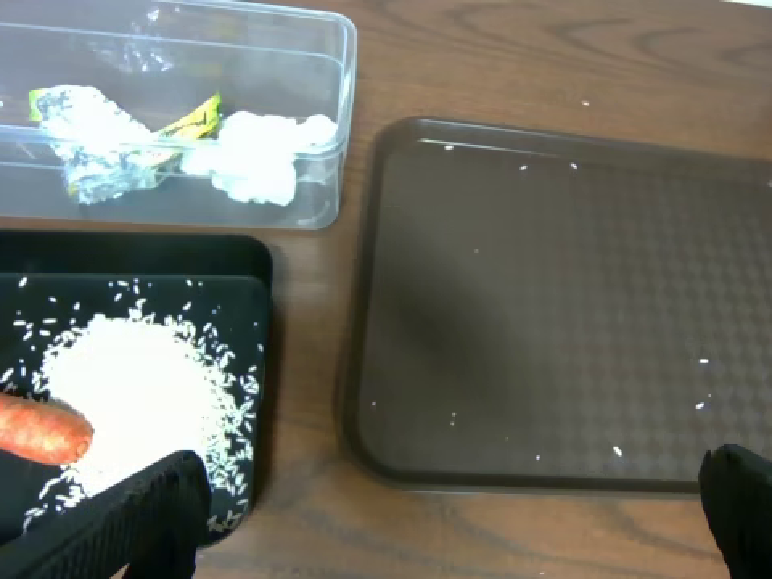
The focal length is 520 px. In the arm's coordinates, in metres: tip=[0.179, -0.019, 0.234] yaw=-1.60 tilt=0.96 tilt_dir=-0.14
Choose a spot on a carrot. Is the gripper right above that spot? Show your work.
Carrot: at (26, 427)
Spot straight below the gripper: (386, 541)
Error right in the picture ≈ -0.206 m
Error up in the picture ≈ 0.052 m
Picture right, in the arm's axes = (cos(yaw), sin(yaw)) = (cos(-1.60), sin(-1.60)) = (-0.029, -1.000)
Picture up, in the arm's axes = (-sin(yaw), cos(yaw)) = (1.000, -0.029)
Move = error right * picture right + error up * picture up = -0.206 * (-0.029, -1.000) + 0.052 * (1.000, -0.029) = (0.058, 0.204) m
New position = tip + move = (0.179, -0.019) + (0.058, 0.204) = (0.237, 0.185) m
Distance to move = sqrt(0.058^2 + 0.204^2) = 0.212 m
Lined up (within 0.02 m)? 0.212 >= 0.02, so no
